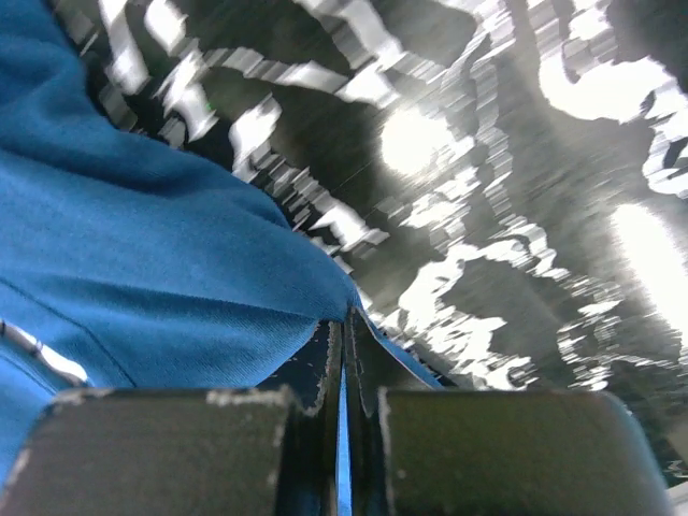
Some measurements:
Camera-to-point at (496, 312) range? Tell me briefly.
15.8cm, roughly.
Distance of the point at (462, 146) from the lens? Answer in a sentence.
That's 12.4cm.
How far is the point at (138, 372) from me, looking through this camera? Answer in a sentence.
I'd estimate 14.5cm.
From the camera, how far is the point at (625, 228)? Tell me briefly.
Estimated at 14.3cm.
Tell me how far into the scene the point at (5, 390) sits, measured from the camera. Tell me briefly.
Approximately 15.1cm.
Work out how far the point at (101, 374) is from the camera's viewpoint. Answer in a sentence.
The point at (101, 374) sits about 14.3cm away.
Could you check if the point at (63, 216) is closer to the camera than 20cm? (yes/no)
yes
